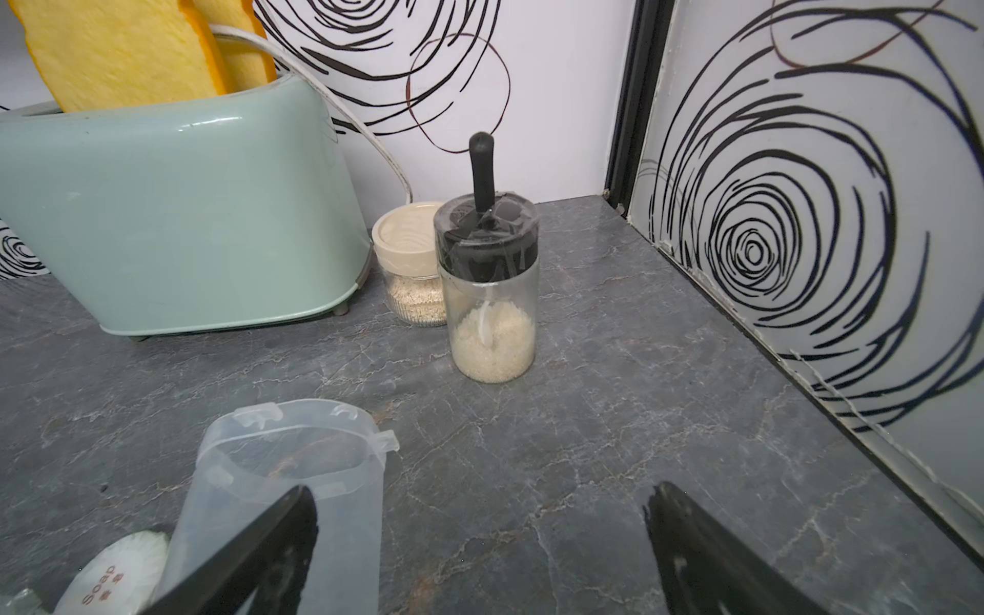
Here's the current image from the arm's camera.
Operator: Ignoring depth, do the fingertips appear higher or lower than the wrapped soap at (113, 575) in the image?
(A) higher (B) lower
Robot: (A) higher
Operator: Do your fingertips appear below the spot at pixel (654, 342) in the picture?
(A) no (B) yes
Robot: (B) yes
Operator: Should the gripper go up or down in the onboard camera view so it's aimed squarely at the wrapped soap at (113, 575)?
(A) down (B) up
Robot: (A) down
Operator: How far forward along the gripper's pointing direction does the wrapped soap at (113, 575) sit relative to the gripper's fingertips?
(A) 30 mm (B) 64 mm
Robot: (A) 30 mm
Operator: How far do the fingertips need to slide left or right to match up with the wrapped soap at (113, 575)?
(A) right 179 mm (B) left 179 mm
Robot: (B) left 179 mm
